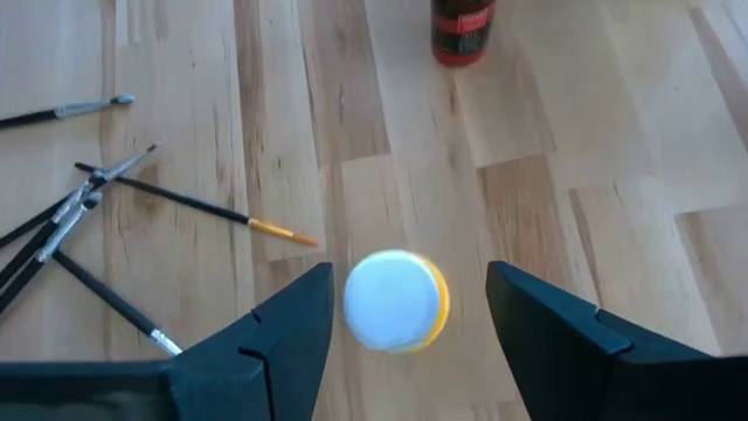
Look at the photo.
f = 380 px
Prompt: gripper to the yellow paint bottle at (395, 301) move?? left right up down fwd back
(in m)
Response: The TCP reaches the yellow paint bottle at (395, 301) after a tool-frame translation of 0.01 meters left, 0.01 meters down and 0.00 meters back.

